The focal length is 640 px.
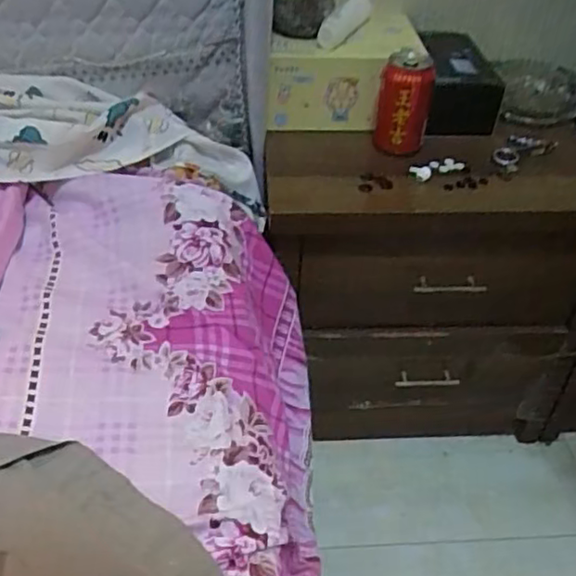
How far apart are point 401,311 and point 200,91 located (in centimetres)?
38.0

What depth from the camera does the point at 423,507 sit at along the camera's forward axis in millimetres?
959

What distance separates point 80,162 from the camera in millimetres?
714

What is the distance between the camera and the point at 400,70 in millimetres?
734

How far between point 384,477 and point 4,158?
699 millimetres

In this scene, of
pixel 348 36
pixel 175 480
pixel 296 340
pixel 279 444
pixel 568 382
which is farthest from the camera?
pixel 568 382

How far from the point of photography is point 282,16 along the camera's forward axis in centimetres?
78.3

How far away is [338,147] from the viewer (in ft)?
2.783

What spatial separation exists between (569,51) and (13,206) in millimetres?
865

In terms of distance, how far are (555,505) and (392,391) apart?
0.304m

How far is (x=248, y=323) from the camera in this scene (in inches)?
24.01

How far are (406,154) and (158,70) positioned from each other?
32.3 cm

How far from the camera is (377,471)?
1.001 meters

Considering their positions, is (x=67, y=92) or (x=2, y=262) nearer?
(x=2, y=262)

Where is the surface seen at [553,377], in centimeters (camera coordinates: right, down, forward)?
(39.4, 13.4, 94.5)

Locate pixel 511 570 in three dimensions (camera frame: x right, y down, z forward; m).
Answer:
(0.312, 0.395, 0.883)

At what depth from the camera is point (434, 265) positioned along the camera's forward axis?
0.787 m

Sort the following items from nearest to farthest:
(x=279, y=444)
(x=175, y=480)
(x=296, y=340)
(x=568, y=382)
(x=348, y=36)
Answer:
(x=175, y=480)
(x=279, y=444)
(x=296, y=340)
(x=348, y=36)
(x=568, y=382)

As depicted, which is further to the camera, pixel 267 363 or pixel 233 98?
pixel 233 98

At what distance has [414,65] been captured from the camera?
0.750 m

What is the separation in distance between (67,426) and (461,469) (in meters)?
0.694

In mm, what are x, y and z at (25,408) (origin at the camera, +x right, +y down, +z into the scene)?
(-213, 98, 519)

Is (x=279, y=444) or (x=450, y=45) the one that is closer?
(x=279, y=444)
